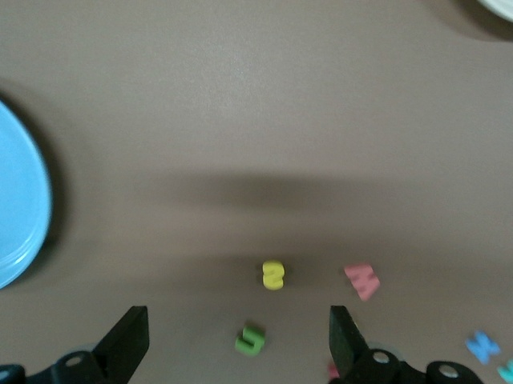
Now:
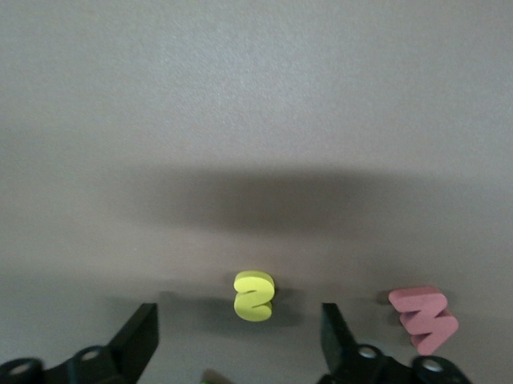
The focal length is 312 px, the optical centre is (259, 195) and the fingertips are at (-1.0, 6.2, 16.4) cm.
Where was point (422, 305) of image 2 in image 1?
[361, 273]
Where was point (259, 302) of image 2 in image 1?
[276, 279]
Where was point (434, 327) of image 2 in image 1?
[368, 285]
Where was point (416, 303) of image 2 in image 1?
[358, 273]
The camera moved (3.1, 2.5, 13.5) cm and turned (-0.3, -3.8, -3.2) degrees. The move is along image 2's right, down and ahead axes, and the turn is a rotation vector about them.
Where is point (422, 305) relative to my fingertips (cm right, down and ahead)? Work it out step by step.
Match in image 1: (361, 273)
Lens distortion: small
Corrected for the turn = (361, 273) rotated by (0.3, 3.8, 3.2) degrees = (380, 279)
Parallax in x = 380 − 422 = -42 px
Pixels from centre = 380 − 259 = 121 px
Depth = (focal length × move right − pixels from centre × move ahead) ÷ parallax = (312 × 3.1 − 121 × 13.5) ÷ (-42) = (967.2 − 1633.5) ÷ (-42) = -666.3 ÷ (-42) = 15.9 cm
Right of the camera = (x − centre x) × depth ÷ focal length = (422 − 259) × 15.9 ÷ 312 = 8.3 cm
Down from the camera = (y − centre y) × depth ÷ focal length = (305 − 195) × 15.9 ÷ 312 = 5.6 cm
Offset = (right, down, depth) − fingertips = (8.3, 5.6, 15.9) − (-1.0, 6.2, 16.4) = (9.3, -0.6, -0.5) cm
Is that point where the fingertips would close? no
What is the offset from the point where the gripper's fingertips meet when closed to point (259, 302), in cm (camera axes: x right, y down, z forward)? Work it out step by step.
Match in image 1: (276, 279)
Lens distortion: small
Corrected for the turn = (276, 279) rotated by (0.3, 3.8, 3.2) degrees = (292, 279)
Parallax in x = 292 − 259 = 33 px
Pixels from centre = 292 − 259 = 33 px
Depth = (focal length × move right − pixels from centre × move ahead) ÷ parallax = (312 × 3.1 − 33 × 13.5) ÷ 33 = (967.2 − 445.5) ÷ 33 = 521.7 ÷ 33 = 15.8 cm
Right of the camera = (x − centre x) × depth ÷ focal length = (259 − 259) × 15.8 ÷ 312 = 0.0 cm
Down from the camera = (y − centre y) × depth ÷ focal length = (302 − 195) × 15.8 ÷ 312 = 5.4 cm
Offset = (right, down, depth) − fingertips = (0.0, 5.4, 15.8) − (-1.0, 6.2, 16.4) = (1.0, -0.8, -0.6) cm
Is that point where the fingertips would close? yes
